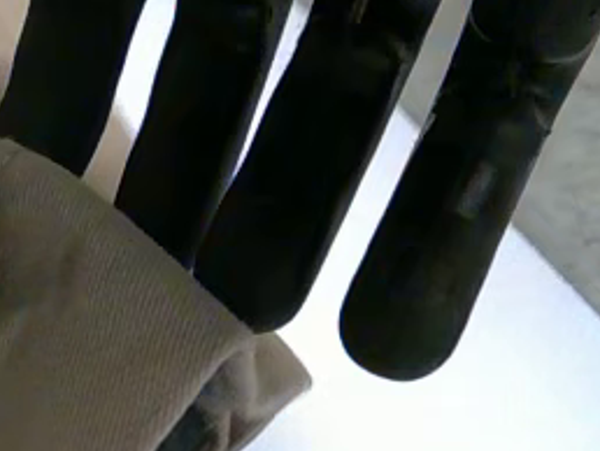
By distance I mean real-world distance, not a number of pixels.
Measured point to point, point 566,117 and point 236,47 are 0.490 m apart.
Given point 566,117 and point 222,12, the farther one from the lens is point 566,117.
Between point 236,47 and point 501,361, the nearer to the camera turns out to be point 236,47.
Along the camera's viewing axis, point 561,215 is 0.609 m out.
